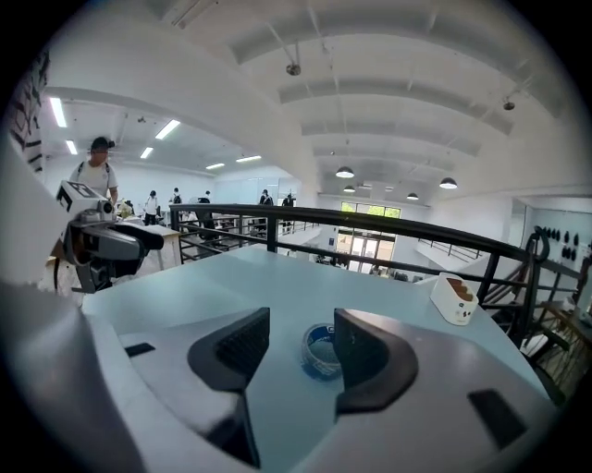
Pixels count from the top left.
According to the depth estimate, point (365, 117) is 2926 mm from the camera.
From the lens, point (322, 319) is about 318 mm away.
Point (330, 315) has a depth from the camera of 332 mm.
